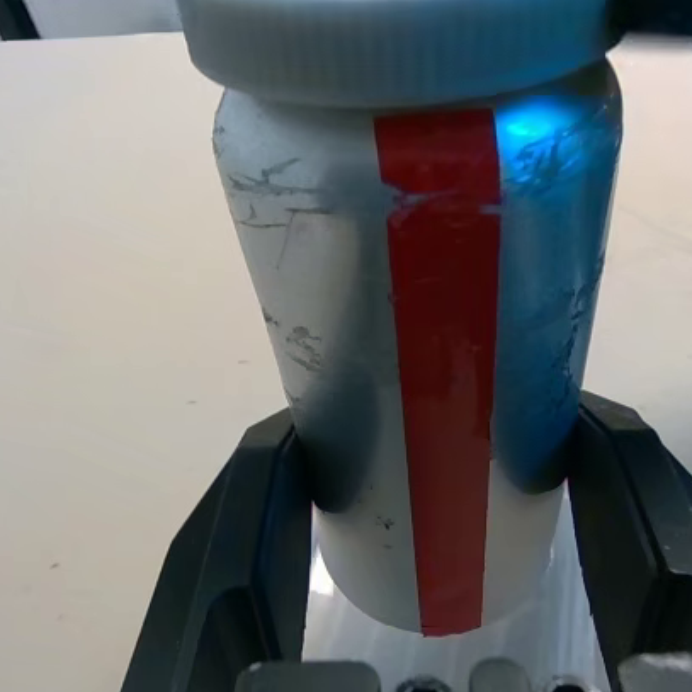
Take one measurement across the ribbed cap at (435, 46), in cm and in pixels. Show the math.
True size ≈ 4.4 cm
Edges: (189, 46), (609, 46)
Size in the image = 609 - 189 = 420 px
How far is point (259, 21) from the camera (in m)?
0.062
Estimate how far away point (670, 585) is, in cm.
7.9
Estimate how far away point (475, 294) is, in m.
0.077
